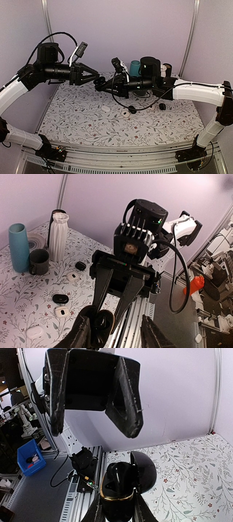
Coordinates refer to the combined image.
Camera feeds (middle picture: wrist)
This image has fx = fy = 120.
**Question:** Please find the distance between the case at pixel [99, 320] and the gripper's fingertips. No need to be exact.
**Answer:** Roughly 4 cm.

